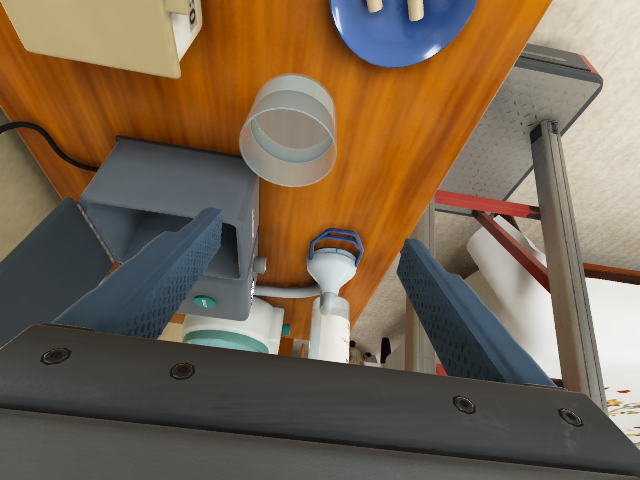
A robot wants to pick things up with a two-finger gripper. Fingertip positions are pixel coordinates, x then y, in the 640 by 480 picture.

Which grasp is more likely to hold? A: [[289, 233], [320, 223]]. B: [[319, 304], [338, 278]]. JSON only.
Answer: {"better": "B", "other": "finger_hits_object"}

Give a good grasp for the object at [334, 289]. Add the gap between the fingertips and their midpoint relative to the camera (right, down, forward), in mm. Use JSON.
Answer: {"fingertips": [[313, 293], [344, 288]], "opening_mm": 49, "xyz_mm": [13, 73, 491]}

